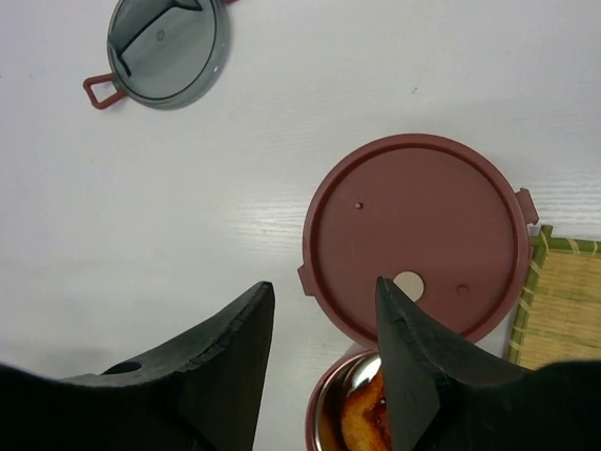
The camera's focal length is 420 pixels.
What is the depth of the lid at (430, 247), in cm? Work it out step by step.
Actual size ≈ 14.4 cm
Edge pixels: (305, 222), (526, 266)
Size in pixels = √((526 - 305)² + (266 - 222)²) = 225 px
Depth = focal length × actual size / size in pixels = 420 × 14.4 / 225 = 26.9 cm
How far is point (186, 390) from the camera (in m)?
0.07
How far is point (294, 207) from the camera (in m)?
0.40
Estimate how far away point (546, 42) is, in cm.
33.0
